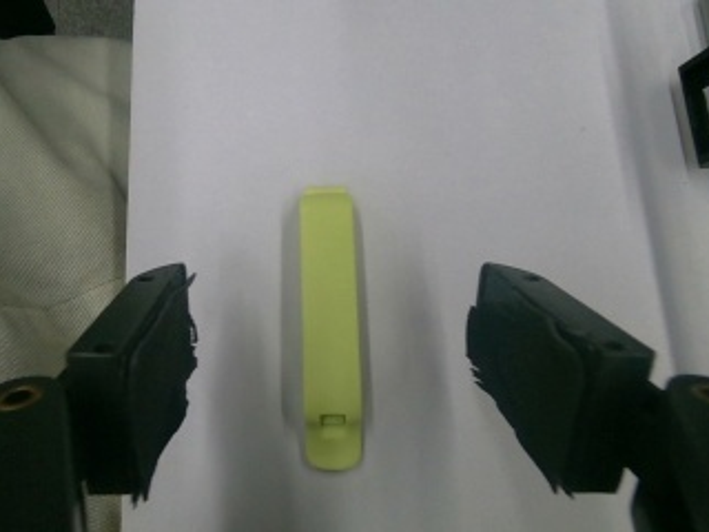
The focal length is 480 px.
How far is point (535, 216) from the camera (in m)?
0.122
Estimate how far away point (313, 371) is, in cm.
11.0
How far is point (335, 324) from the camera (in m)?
0.112
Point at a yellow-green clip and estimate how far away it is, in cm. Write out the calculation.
Location: (331, 326)
Edge pixels: (327, 186), (335, 470)
Size in the image = √((335 − 327)² + (470 − 186)²) = 284 px
True size ≈ 6.8 cm
Depth = focal length × true size ÷ size in the image = 480 × 6.8 ÷ 284 = 11.5 cm
